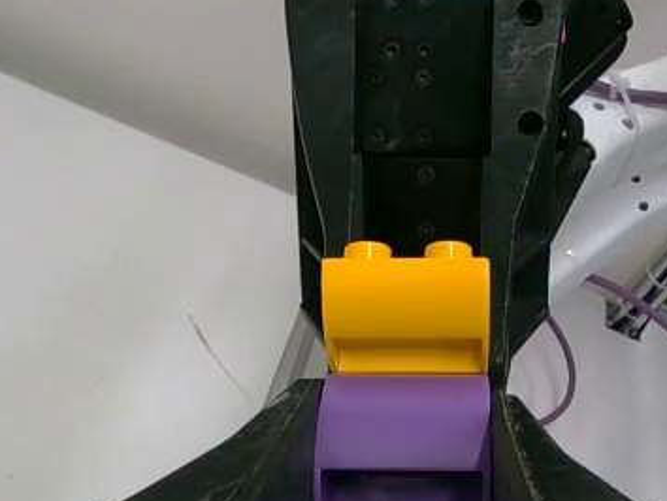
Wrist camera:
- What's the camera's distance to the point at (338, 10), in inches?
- It's about 8.7 in away.
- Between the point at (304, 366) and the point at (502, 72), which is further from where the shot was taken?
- Probably the point at (304, 366).
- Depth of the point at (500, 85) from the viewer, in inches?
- It's roughly 8.3 in from the lens.
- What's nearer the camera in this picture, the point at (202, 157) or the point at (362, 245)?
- The point at (362, 245) is nearer.
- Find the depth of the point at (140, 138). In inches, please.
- Around 31.2 in.
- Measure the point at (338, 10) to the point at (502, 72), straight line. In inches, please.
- The distance is about 2.0 in.
